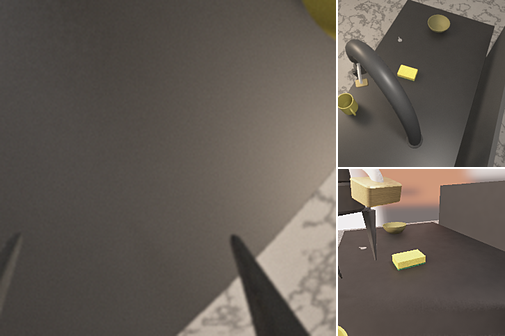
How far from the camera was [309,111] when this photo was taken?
263 millimetres

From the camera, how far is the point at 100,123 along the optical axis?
10.25 inches

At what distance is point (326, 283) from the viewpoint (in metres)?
1.45

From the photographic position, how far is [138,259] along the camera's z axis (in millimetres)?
304

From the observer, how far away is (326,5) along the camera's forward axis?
7.93 inches
